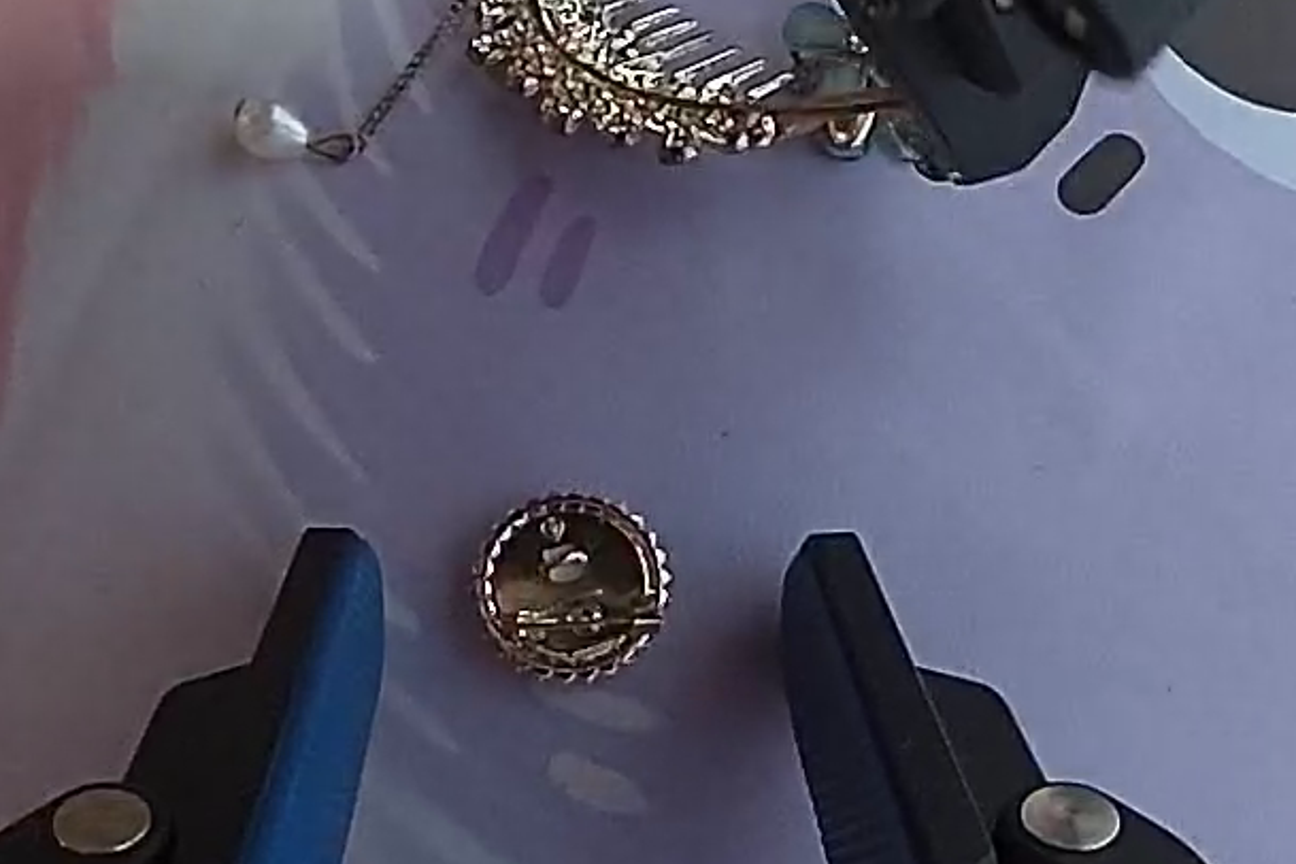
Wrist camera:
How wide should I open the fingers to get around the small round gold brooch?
0.020 meters
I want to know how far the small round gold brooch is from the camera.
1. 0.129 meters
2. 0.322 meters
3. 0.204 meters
1
